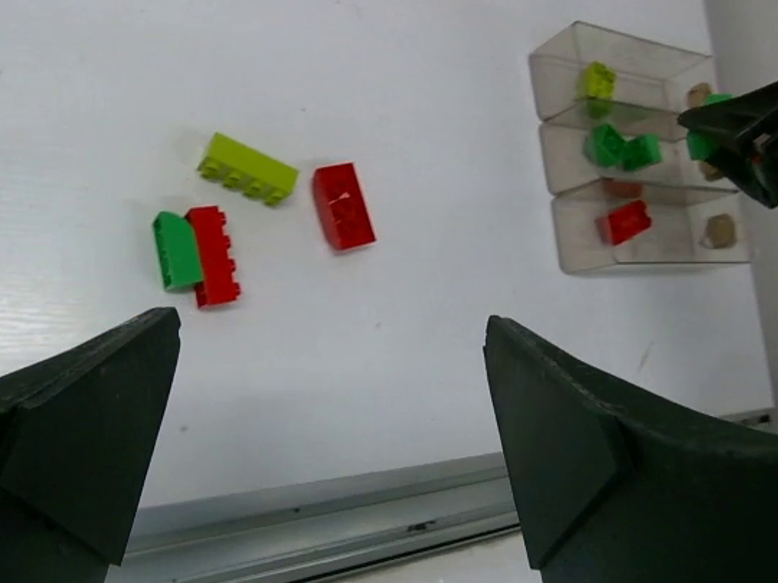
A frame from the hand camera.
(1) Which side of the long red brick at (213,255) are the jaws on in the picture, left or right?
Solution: Right.
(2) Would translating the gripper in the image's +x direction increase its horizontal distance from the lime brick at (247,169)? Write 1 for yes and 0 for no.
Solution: 1
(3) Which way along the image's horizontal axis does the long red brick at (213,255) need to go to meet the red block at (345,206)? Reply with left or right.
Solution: Right.
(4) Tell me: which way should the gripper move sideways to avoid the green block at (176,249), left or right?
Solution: Right.
